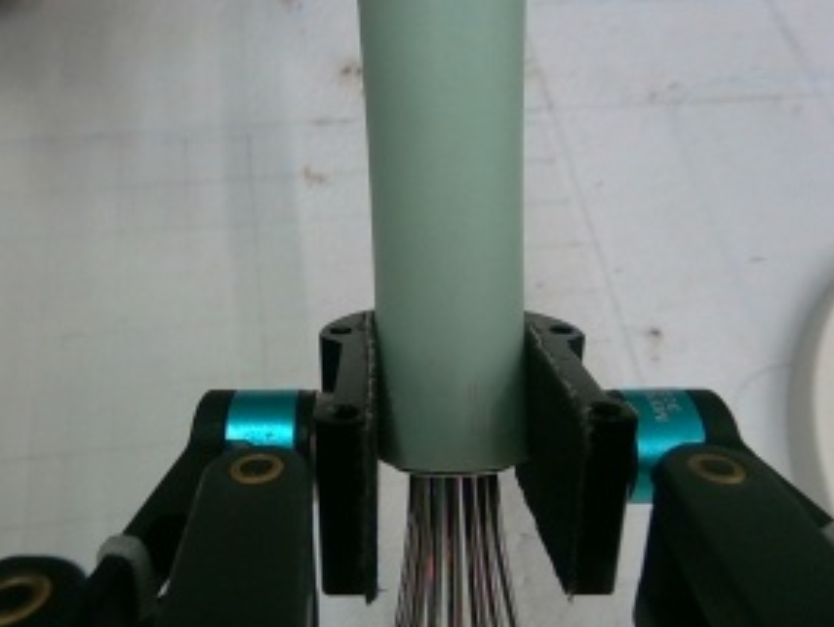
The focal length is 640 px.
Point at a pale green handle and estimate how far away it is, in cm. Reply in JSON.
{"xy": [443, 36], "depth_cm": 8.4}
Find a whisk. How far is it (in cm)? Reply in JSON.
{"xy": [455, 602], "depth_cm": 9.5}
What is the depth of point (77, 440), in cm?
19.1
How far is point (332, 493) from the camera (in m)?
0.077
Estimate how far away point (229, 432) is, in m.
0.080
